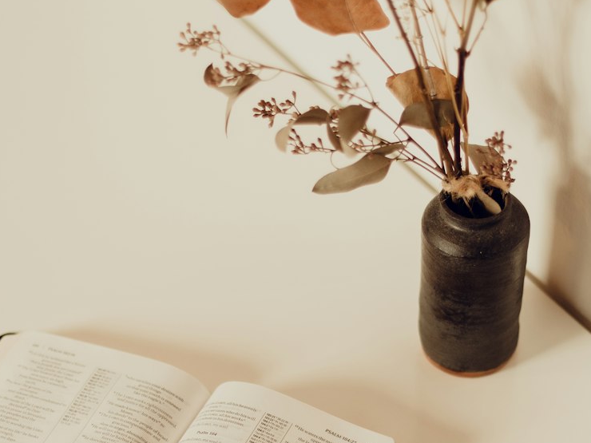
Does the dark ceramic vase at column 472, row 286 or the point at column 158, row 19 sit farther from the camera? Answer in a sentence.

It's the point at column 158, row 19.

Camera distance of the point at column 21, row 209 (m)? Answer in a sentence.

It's roughly 1.26 m from the lens.

What's the camera depth reading for the point at column 148, row 335 (m)? Answer in a sentence.

It's 1.15 m away.

Less than 3 m from the camera: is that where the point at column 78, row 155 is? True or false?

true

What is the Euclidean distance between the point at column 21, row 209 and the dark ceramic vase at column 472, row 286 (m)? Tell me briefly.

Close to 0.41 m.

